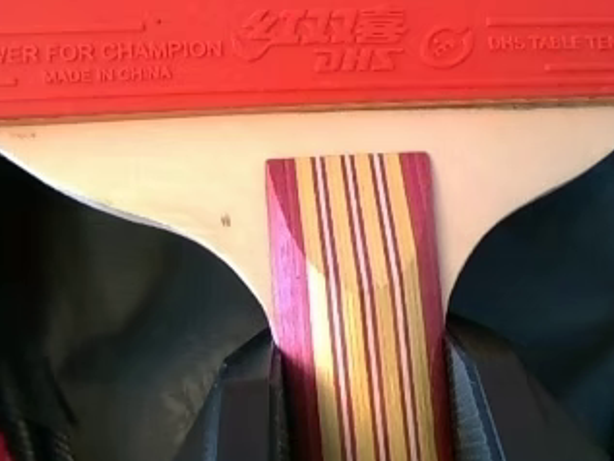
deeper object, the point at (481, 115) vs the point at (18, 392) ... The point at (18, 392).
less depth (the point at (417, 101) vs the point at (134, 310)) ... The point at (417, 101).
